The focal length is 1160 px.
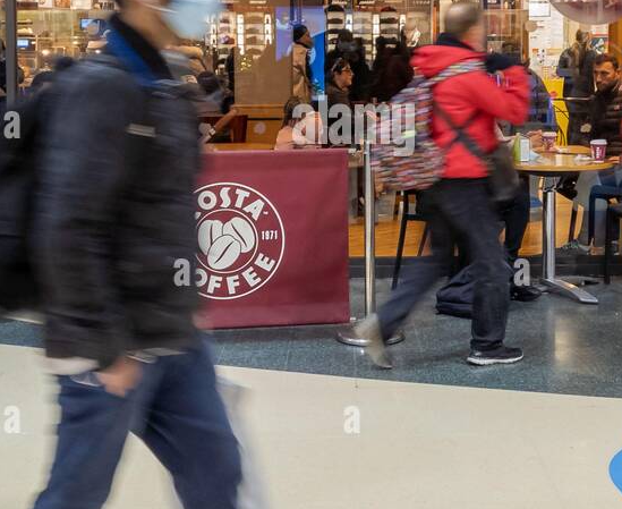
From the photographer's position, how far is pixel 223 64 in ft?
26.2

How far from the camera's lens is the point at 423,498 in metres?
3.89

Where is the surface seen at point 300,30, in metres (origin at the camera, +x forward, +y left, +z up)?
(7.85, 0.07, 1.53)

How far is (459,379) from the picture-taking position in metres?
5.32

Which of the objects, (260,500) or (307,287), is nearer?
(260,500)

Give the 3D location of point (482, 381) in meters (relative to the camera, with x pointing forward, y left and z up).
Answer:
(5.28, -0.78, -0.57)

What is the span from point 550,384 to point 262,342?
60.9 inches

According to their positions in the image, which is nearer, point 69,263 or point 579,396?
point 69,263

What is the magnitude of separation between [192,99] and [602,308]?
4838 mm

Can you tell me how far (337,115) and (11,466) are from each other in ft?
13.6

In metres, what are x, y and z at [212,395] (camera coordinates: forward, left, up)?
(2.50, 0.21, -0.30)

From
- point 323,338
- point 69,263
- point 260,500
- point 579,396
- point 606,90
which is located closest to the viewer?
point 69,263

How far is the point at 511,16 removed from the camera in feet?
25.5

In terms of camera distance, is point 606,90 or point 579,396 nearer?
point 579,396

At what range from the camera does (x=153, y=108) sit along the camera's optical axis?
2237mm

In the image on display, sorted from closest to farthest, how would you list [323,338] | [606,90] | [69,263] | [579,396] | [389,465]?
[69,263], [389,465], [579,396], [323,338], [606,90]

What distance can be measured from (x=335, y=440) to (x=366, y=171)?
1981 millimetres

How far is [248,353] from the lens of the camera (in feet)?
19.1

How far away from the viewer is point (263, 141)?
8.06 metres

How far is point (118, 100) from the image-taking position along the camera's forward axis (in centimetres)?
218

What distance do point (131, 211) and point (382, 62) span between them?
5.82 metres

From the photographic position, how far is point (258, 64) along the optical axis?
26.1 ft

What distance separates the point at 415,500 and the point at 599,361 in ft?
6.76
